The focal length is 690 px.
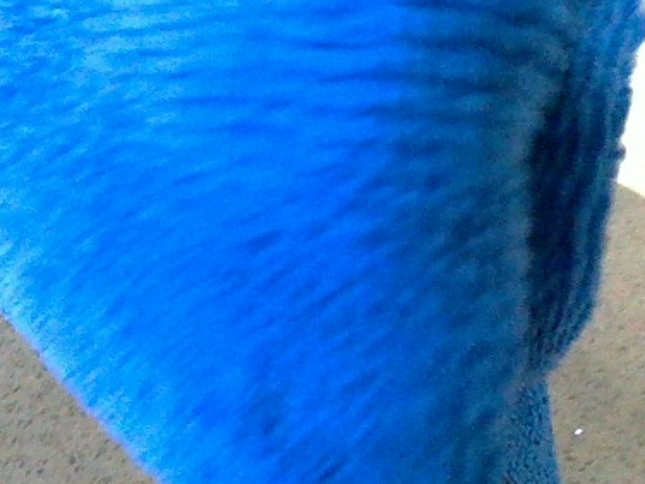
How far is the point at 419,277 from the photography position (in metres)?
0.063

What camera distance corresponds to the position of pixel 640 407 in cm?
37.4

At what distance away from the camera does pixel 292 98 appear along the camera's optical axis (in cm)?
6.2

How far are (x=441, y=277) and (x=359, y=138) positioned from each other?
1.5cm

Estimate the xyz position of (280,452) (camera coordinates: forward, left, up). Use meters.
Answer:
(0.064, 0.004, -0.020)

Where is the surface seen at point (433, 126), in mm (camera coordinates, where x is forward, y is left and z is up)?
(63, -10, 11)

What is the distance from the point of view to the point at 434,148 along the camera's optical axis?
63 millimetres

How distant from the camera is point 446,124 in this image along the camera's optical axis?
0.206ft

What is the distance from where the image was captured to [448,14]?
6.1cm

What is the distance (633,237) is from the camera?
1.503 ft

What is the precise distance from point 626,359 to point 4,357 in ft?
1.186

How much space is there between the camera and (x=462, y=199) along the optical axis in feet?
0.211

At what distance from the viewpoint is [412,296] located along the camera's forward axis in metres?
0.063

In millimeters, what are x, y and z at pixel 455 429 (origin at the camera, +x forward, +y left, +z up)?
(64, -12, -17)
